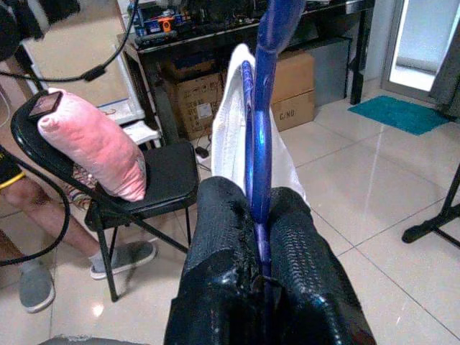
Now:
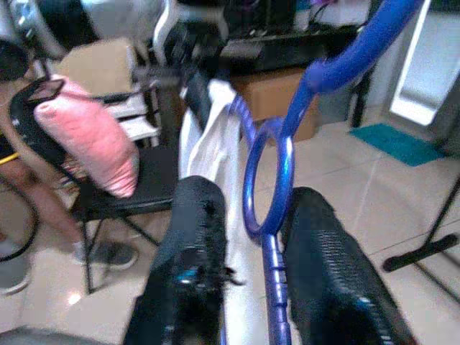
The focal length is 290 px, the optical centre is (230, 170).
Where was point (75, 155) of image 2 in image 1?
[82, 165]
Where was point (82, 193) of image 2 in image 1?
[94, 203]
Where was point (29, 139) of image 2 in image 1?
[35, 155]
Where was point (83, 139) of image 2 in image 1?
[89, 148]
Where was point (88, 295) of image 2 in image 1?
[112, 303]
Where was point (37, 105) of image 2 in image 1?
[38, 119]
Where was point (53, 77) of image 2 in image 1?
[49, 91]
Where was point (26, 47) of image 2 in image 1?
moved
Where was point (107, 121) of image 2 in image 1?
[110, 127]
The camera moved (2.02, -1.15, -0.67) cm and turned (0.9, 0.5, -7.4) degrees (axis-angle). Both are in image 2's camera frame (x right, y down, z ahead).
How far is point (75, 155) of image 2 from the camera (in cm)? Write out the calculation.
Match in image 1: (82, 165)
Lens distortion: small
Without the rotation = (82, 165) rotated by (-0.9, -0.5, 7.4) degrees = (80, 150)
Parallax in x = 80 - 75 = 5 px, too small to triangulate
Depth ≈ 82.2 cm
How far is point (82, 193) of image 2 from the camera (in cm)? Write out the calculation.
Match in image 1: (94, 203)
Lens distortion: small
Without the rotation = (94, 203) rotated by (-0.9, -0.5, 7.4) degrees = (87, 190)
Parallax in x = 87 - 82 = 5 px, too small to triangulate
Depth ≈ 85.2 cm
